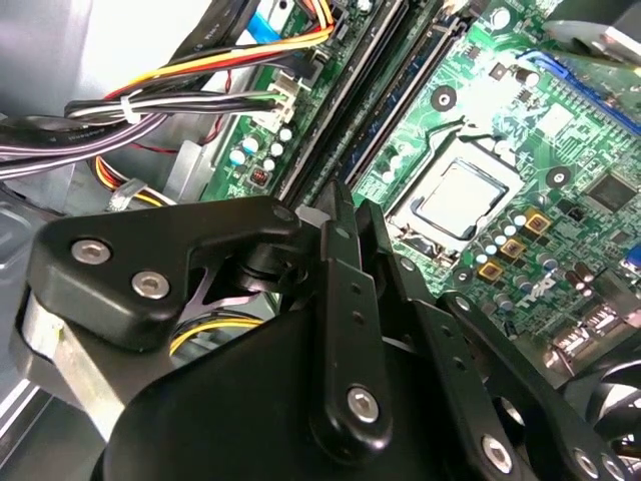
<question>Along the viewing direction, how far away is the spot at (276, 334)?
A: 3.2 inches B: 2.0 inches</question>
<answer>A</answer>
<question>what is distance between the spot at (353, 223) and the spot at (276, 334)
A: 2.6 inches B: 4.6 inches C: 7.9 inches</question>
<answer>A</answer>
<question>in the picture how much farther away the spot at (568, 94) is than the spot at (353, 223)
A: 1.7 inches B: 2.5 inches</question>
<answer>A</answer>
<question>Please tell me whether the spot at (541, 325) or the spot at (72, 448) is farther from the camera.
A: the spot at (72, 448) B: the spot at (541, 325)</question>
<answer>B</answer>
